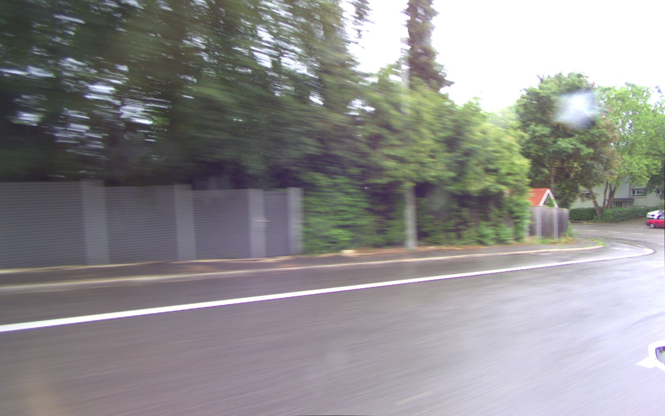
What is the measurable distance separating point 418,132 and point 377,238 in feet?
11.7

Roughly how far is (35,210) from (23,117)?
2697 mm

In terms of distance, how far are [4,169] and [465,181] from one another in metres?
12.8

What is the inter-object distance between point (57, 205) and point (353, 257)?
687cm

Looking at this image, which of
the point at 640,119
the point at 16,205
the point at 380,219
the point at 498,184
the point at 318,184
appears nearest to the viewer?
the point at 16,205

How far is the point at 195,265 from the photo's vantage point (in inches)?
295

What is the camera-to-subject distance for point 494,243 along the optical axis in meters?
14.1

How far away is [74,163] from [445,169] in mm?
10978

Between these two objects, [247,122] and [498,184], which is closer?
[247,122]

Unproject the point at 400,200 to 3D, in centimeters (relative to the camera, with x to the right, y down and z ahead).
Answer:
(226, -34, 1174)

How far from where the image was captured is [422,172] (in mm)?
11128

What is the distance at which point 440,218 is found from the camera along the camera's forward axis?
13224 millimetres

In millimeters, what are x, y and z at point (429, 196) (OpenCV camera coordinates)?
(3548, -526, 12844)

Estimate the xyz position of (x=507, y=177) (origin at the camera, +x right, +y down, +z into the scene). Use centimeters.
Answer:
(694, -128, 1375)

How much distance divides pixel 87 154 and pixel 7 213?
2546 mm

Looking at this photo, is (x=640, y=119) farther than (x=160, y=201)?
Yes

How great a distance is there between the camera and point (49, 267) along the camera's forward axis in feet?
21.6

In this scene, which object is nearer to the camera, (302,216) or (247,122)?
(247,122)

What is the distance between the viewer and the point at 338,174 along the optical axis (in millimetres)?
10043

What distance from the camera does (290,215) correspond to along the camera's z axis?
32.1ft

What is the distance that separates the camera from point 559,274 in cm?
829

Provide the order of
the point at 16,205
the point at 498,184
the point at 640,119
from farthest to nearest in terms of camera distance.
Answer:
1. the point at 640,119
2. the point at 498,184
3. the point at 16,205

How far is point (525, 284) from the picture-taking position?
7.02 metres
